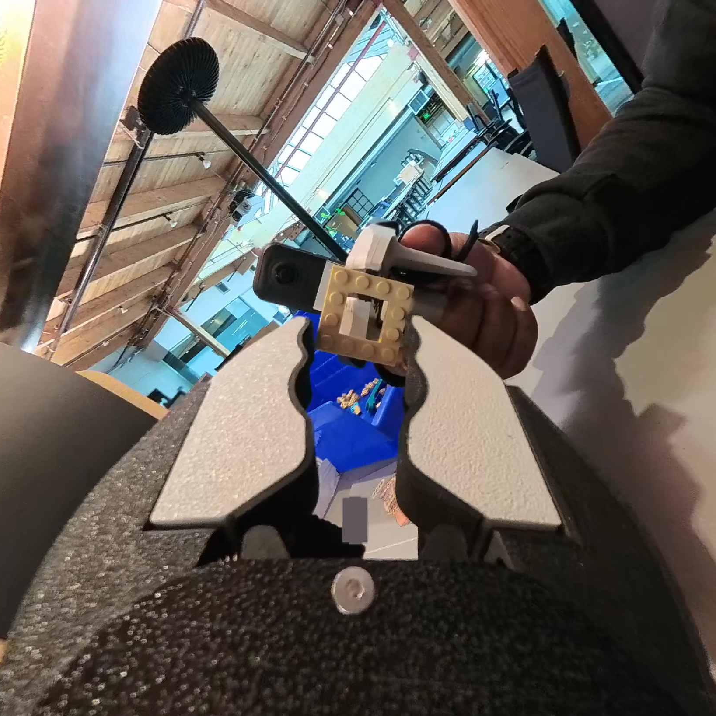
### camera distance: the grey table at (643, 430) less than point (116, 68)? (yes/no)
Yes.

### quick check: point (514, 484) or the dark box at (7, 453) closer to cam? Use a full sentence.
Between point (514, 484) and the dark box at (7, 453), the one that comes first in depth is point (514, 484).

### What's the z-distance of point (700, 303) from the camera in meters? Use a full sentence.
Point (700, 303) is at a depth of 0.238 m.

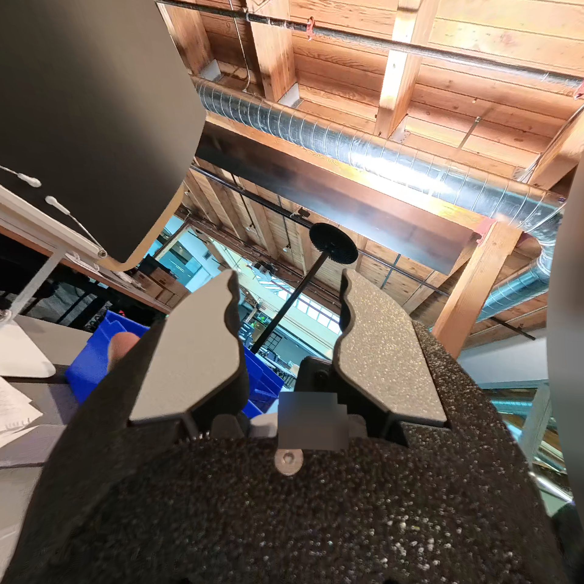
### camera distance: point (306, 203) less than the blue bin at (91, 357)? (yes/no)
No.

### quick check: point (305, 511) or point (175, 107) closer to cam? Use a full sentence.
Between point (305, 511) and point (175, 107), the one that comes first in depth is point (305, 511).

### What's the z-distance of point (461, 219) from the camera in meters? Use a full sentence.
Point (461, 219) is at a depth of 2.107 m.

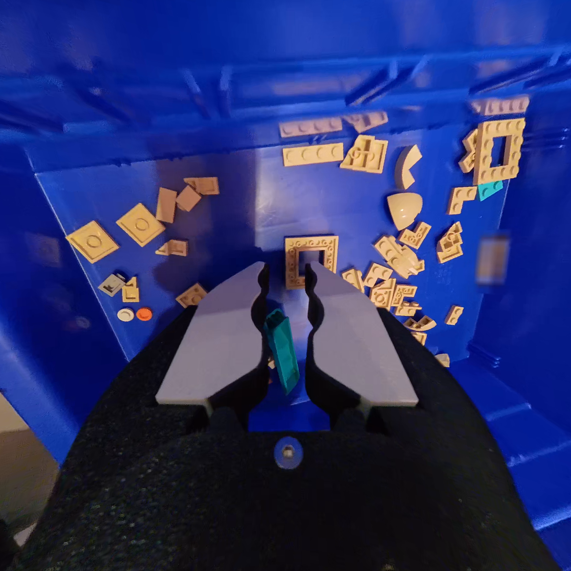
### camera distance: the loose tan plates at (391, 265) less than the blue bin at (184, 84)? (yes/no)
No.

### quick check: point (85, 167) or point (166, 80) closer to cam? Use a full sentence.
Between point (85, 167) and point (166, 80), the one that comes first in depth is point (166, 80).

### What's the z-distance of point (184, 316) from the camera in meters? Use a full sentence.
Point (184, 316) is at a depth of 0.089 m.

